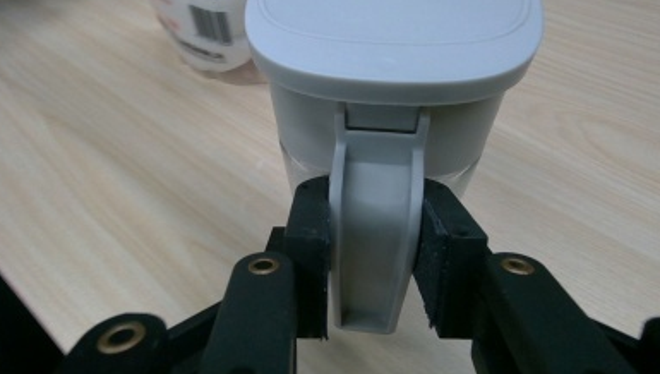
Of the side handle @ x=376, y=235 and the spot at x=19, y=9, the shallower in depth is the side handle @ x=376, y=235.
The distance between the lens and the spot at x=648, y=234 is 17.7 cm.
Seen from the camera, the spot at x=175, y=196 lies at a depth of 20.3 cm.
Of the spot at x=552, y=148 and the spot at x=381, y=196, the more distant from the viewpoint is the spot at x=552, y=148.
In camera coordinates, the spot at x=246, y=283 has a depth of 6.6 cm.
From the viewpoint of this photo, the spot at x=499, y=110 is 22.8 cm away.
